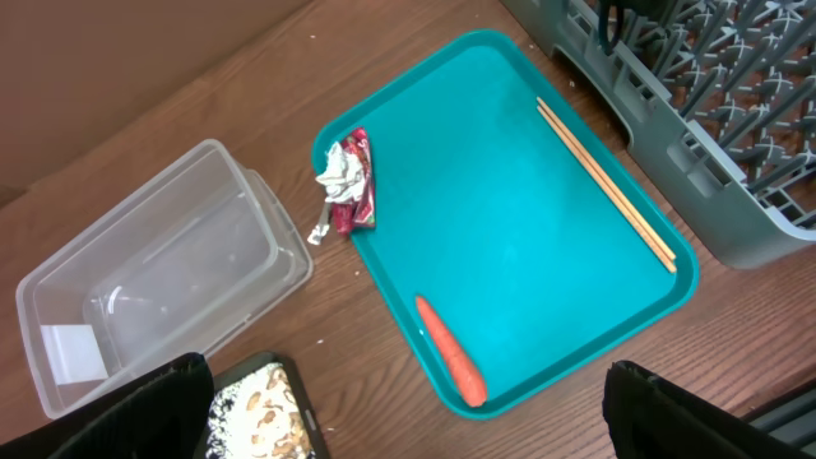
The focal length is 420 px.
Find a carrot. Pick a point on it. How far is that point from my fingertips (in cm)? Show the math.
Where the fingertips would meet: pixel (405, 377), depth ~ 9.5 cm
Carrot: pixel (466, 375), depth ~ 42.4 cm
Forward = object depth - fingertip depth = 42.4 - 9.5 = 32.9 cm
Right of the fingertips ~ 5.9 cm
Down from the fingertips ~ 11.4 cm
Distance = sqrt(forward**2 + right**2 + down**2) = sqrt(32.9**2 + 5.9**2 + 11.4**2) = 35.3 cm
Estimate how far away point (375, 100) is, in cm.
55.3
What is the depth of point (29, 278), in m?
0.497
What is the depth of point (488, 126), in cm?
51.6
